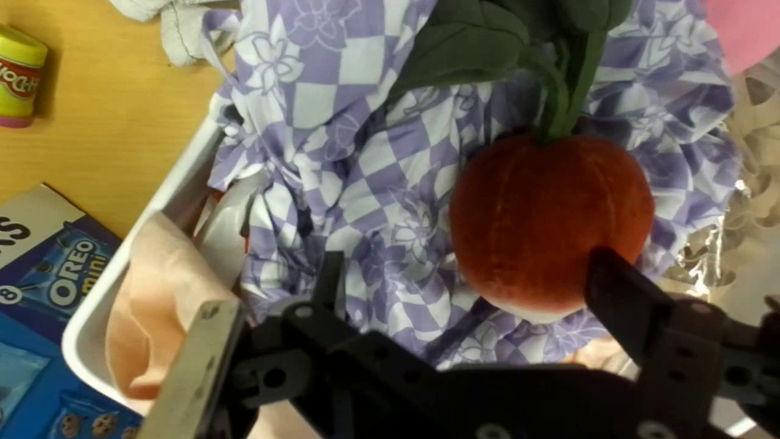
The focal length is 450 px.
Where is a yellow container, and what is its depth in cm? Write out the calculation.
Pixel: (22, 50)
Edges: (23, 33), (23, 127)
Size in the image = 127 - 33 = 94 px
Physical size ≈ 6.3 cm
Distance = focal length × physical size / size in the image = 450 × 6.3 / 94 = 30.2 cm
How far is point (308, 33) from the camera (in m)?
0.15
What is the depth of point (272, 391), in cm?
10.1
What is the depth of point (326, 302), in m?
0.12
